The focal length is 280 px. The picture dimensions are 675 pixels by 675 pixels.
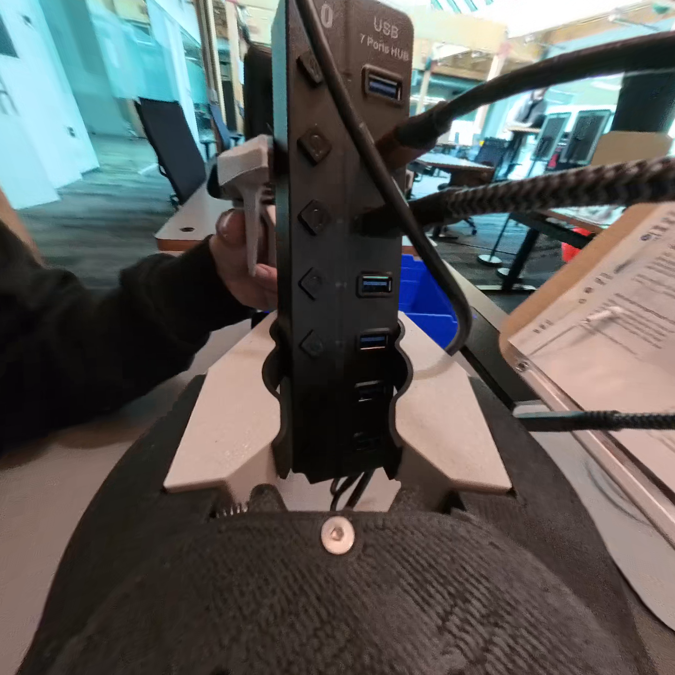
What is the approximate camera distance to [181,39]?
179.55 inches

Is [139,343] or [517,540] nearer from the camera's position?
[517,540]

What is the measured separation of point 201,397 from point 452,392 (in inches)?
2.91

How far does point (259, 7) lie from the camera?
14.486ft

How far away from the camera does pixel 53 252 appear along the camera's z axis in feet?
7.138

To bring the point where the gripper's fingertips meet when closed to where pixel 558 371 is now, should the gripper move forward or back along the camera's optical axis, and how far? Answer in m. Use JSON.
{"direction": "forward", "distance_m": 0.126}

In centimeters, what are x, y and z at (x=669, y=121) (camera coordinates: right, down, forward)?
(136.8, -88.7, 116.5)

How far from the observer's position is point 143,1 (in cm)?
409.0

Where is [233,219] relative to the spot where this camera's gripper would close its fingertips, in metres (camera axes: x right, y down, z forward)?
(-0.066, -0.061, 0.028)

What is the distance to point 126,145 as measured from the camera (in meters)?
4.635

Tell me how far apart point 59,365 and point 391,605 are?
0.333 m

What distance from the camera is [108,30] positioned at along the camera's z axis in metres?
3.772

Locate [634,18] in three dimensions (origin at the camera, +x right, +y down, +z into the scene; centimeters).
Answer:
(456.4, -489.3, 434.8)

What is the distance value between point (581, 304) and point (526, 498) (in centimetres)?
32.0

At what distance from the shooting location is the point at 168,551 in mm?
47

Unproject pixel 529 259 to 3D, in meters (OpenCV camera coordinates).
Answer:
(1.676, -0.676, 2.470)

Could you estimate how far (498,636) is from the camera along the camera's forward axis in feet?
0.129

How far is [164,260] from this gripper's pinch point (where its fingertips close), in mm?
200

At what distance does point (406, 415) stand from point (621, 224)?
1.207 feet

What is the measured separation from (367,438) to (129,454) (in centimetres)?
8.2

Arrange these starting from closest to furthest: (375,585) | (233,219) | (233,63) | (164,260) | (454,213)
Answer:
(375,585)
(454,213)
(233,219)
(164,260)
(233,63)

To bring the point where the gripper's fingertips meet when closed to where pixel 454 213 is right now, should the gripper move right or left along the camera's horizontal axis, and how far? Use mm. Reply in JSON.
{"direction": "right", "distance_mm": 31}

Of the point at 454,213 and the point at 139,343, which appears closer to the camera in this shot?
the point at 454,213

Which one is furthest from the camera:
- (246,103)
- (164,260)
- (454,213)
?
(164,260)

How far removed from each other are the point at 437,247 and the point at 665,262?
123.85 inches

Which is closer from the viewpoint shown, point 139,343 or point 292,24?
point 292,24

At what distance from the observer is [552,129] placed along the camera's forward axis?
227.5cm
